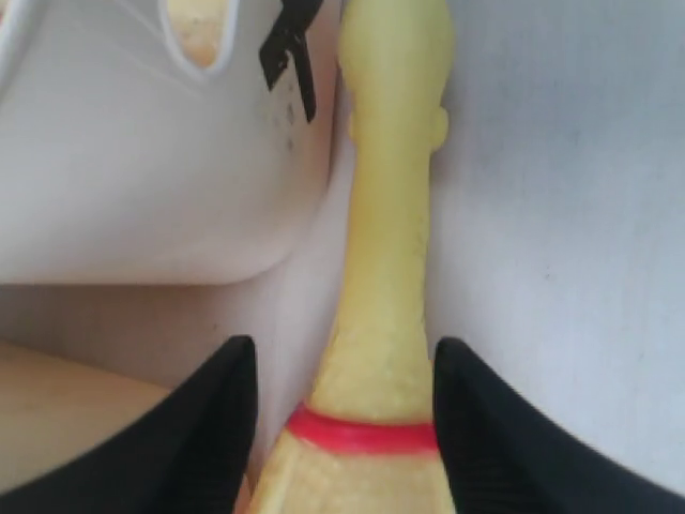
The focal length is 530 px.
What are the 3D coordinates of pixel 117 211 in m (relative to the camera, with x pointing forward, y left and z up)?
(0.106, 0.044, 0.004)

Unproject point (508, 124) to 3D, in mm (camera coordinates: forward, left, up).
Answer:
(188, -60, 38)

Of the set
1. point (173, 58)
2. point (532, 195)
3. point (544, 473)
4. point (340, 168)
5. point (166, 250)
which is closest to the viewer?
point (544, 473)

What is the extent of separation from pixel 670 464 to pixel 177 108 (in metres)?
0.170

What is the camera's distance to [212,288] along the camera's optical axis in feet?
0.705

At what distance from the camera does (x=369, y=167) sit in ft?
0.517

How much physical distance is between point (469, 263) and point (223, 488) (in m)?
0.118

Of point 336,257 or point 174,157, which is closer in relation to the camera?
point 174,157

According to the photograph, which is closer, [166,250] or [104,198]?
[104,198]

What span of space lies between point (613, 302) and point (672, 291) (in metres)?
0.017

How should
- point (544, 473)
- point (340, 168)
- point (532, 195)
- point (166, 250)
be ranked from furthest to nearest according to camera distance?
point (340, 168) → point (532, 195) → point (166, 250) → point (544, 473)

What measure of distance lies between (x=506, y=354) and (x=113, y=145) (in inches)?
5.48

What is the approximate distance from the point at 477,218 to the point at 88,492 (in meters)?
0.151

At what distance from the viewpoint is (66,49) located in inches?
3.00

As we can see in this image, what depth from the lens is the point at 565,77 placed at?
0.184 meters

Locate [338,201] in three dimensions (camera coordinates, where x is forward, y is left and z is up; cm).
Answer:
(20.2, 0.1, 1.2)

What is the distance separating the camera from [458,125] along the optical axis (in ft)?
0.634

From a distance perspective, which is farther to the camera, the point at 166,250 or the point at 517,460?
the point at 166,250

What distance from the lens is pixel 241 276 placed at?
19.6 centimetres

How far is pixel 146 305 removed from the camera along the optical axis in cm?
22.4

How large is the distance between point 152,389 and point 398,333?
11.1 centimetres

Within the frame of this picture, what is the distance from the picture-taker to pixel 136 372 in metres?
0.220

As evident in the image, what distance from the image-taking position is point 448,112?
0.195 m
